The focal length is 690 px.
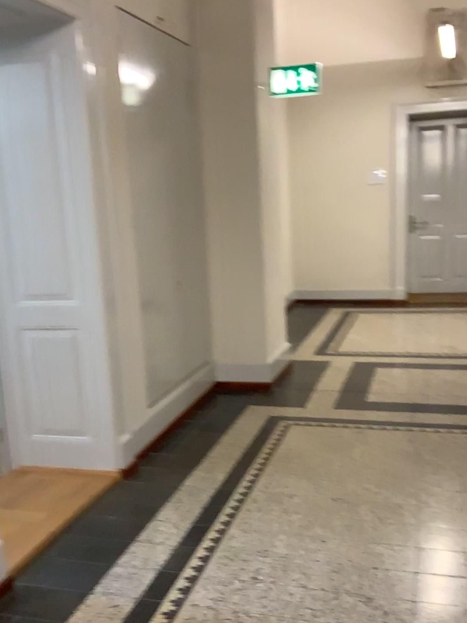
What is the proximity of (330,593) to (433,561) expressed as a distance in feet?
1.58

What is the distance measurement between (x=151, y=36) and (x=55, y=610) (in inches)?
132

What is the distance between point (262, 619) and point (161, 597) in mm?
409

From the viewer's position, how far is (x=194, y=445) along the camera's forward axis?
13.7 feet

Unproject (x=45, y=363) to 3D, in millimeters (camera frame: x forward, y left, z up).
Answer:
(3760, 1024, -284)

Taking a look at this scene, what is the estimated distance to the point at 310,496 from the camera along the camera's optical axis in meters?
3.39

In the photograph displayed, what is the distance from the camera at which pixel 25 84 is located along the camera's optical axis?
3.49 m

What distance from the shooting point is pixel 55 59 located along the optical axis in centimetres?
341

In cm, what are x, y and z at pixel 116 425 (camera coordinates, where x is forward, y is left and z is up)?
(372, 63, -61)

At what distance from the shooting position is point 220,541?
2.99 meters

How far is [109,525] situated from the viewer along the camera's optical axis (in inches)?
125

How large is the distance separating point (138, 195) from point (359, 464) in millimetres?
2000

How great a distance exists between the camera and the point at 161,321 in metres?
4.50

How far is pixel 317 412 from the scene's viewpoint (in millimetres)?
4627

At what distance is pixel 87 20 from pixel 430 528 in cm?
288

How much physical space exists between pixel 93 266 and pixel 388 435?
6.61 feet

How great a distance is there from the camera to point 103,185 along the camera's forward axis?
3595 mm

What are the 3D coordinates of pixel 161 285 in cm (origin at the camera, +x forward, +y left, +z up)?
(449, 46, 16)
